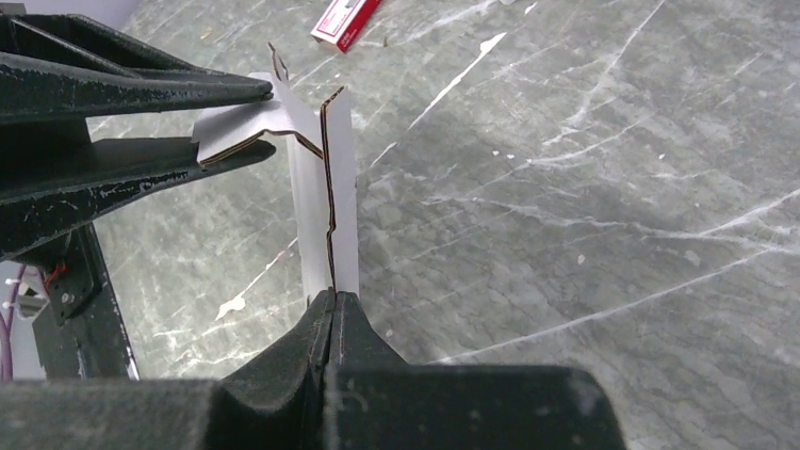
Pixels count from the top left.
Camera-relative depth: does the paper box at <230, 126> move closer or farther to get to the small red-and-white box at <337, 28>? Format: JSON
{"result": "farther"}
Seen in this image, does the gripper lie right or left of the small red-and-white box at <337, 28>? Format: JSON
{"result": "right"}
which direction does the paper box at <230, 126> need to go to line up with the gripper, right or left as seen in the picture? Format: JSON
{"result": "right"}
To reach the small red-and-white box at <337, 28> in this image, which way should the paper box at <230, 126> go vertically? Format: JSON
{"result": "up"}
